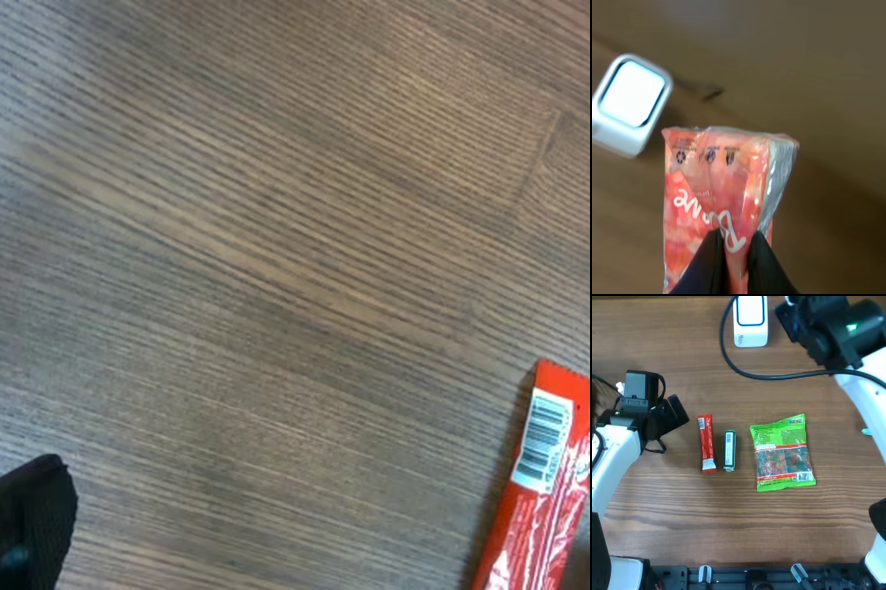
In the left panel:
The TCP must translate sideways to align with the red stick pack located at x=546, y=490, by 7.0 cm to the right.
Looking through the wrist camera, the vertical separation between the gripper's forward line and the red stick pack located at x=546, y=490 is 6.7 cm down.
